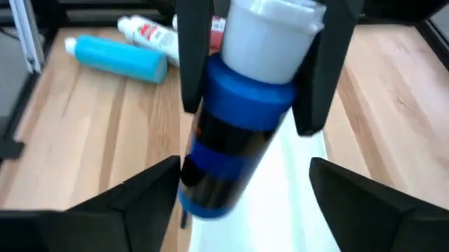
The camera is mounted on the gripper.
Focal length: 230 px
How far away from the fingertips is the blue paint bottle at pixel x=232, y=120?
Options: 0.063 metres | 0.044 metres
0.044 metres
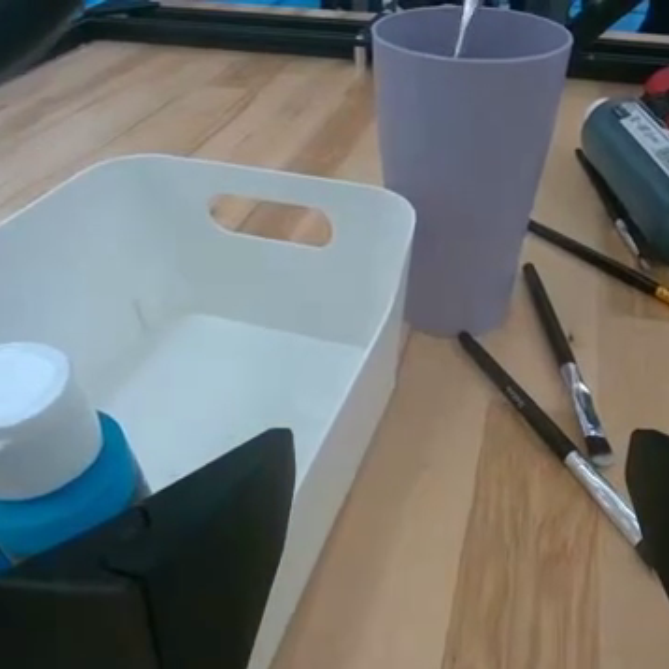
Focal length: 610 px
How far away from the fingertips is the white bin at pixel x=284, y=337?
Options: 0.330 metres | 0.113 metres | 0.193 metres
0.193 metres
